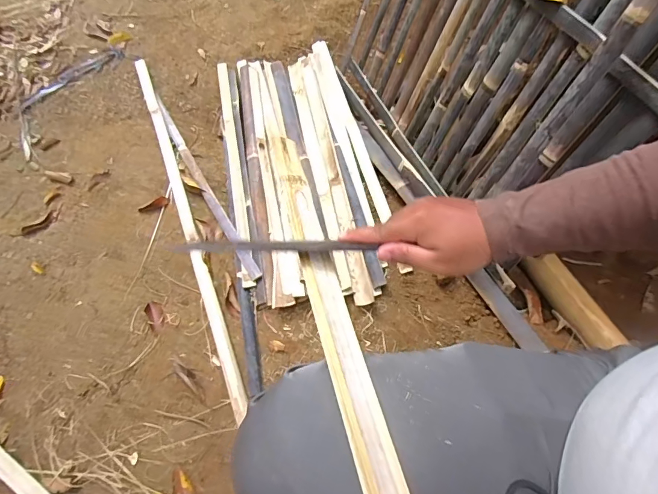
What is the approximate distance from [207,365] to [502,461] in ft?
2.274

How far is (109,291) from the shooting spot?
0.984 metres

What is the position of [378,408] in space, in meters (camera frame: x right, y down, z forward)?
(0.041, 0.133, 0.338)

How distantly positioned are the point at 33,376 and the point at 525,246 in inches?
39.82

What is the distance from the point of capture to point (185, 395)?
0.862 metres

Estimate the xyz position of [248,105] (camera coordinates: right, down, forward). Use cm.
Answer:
(-25.9, -45.7, 131.5)

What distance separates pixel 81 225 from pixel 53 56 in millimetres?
792

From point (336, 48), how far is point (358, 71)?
248mm

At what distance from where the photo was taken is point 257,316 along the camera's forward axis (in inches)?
37.10

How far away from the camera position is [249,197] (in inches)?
43.34

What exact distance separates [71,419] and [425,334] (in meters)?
0.759

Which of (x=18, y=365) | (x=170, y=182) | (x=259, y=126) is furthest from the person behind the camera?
(x=259, y=126)

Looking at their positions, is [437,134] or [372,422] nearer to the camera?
[372,422]

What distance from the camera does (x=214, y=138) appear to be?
127.5 cm

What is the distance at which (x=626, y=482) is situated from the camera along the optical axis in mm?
266

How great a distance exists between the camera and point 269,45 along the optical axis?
1.495m

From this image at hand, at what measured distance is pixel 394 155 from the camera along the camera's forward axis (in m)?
1.073

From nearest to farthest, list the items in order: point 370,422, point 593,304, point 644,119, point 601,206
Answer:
1. point 370,422
2. point 601,206
3. point 644,119
4. point 593,304

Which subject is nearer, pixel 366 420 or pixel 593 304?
pixel 366 420

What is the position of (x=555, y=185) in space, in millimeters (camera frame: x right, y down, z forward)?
(225, -62, 407)

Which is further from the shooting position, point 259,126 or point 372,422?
point 259,126

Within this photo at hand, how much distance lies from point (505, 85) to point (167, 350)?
906mm

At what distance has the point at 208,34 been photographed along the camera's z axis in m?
1.521
